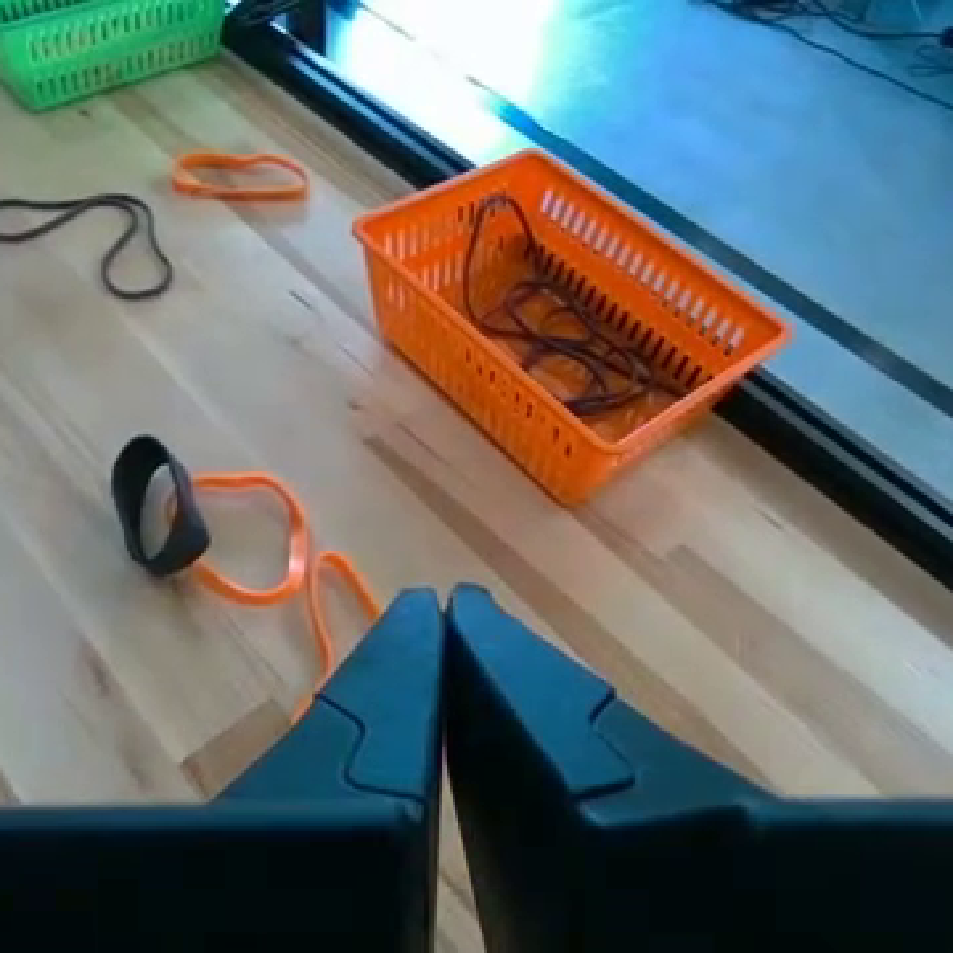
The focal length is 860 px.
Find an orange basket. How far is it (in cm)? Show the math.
Location: (649, 289)
Edges: (457, 402), (635, 213)
Apparent size = sqrt((635 - 457)**2 + (402 - 213)**2) = 260 px
Physical size ~ 11.7 cm
Depth = focal length * physical size / apparent size = 860 * 11.7 / 260 = 38.7 cm
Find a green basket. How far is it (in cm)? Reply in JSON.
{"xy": [67, 48], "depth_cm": 46.9}
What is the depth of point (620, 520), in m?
0.348
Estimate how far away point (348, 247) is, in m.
0.439
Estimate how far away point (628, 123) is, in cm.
216.7
